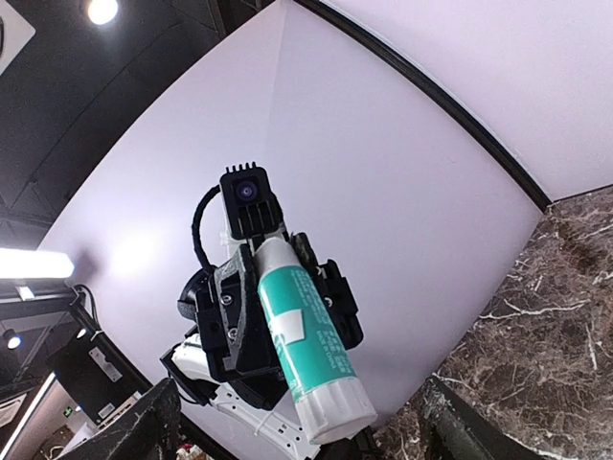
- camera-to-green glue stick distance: 8.8 centimeters
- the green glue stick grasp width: 2.2 centimeters
